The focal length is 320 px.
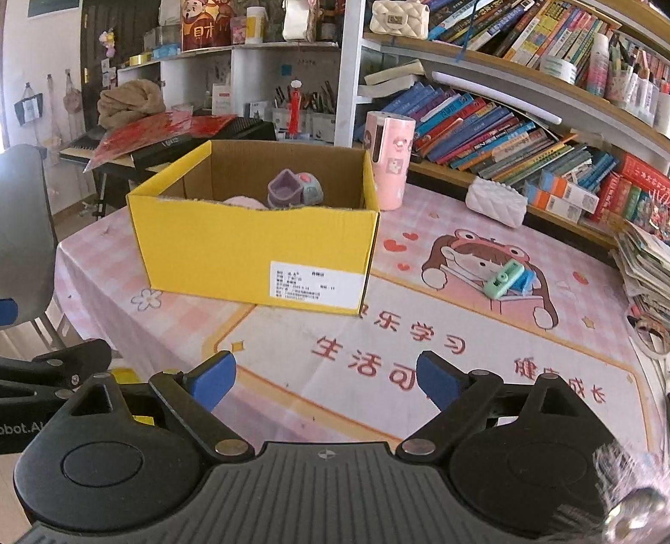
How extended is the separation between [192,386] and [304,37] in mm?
731

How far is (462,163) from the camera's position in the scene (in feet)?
2.223

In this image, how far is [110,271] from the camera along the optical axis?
33.6 centimetres

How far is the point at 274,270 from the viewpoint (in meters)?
0.291

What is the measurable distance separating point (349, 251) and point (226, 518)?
0.815ft

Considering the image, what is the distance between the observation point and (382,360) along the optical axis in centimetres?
27.9

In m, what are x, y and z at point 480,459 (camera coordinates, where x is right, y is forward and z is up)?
(0.029, 0.049, -0.036)

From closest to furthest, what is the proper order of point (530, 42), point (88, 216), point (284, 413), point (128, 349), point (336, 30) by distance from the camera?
point (284, 413) < point (128, 349) < point (530, 42) < point (336, 30) < point (88, 216)

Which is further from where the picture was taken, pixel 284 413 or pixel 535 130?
pixel 535 130

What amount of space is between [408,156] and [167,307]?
1.383ft

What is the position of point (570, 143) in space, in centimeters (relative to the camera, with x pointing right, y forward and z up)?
(54.4, 54.1, 29.9)

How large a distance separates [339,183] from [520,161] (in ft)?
1.508

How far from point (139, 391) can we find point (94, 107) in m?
2.566

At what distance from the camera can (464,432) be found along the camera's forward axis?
61 millimetres

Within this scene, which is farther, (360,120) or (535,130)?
(360,120)

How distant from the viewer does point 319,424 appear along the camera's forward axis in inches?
8.74

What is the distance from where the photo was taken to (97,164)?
667mm

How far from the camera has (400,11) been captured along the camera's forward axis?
0.484 meters

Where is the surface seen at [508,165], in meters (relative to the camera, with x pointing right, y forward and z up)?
(0.399, 0.624, 0.244)

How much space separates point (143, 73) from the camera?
1006 mm

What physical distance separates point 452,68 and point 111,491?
846mm

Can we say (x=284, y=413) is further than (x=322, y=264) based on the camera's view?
No

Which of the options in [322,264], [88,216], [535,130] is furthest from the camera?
[88,216]
